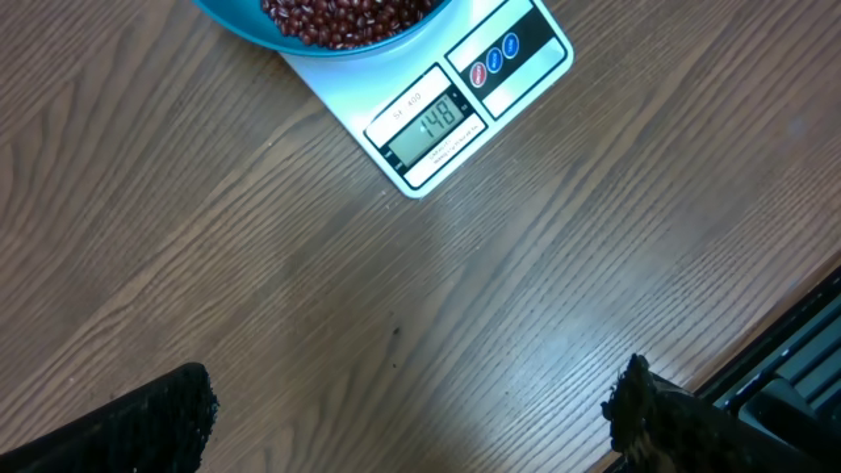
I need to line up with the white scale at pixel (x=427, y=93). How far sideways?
Right: 4 millimeters.
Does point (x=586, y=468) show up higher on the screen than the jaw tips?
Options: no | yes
no
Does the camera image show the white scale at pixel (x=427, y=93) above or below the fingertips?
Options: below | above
above
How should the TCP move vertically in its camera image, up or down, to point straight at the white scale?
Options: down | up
up
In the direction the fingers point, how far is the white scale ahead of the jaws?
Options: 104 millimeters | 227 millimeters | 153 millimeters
227 millimeters
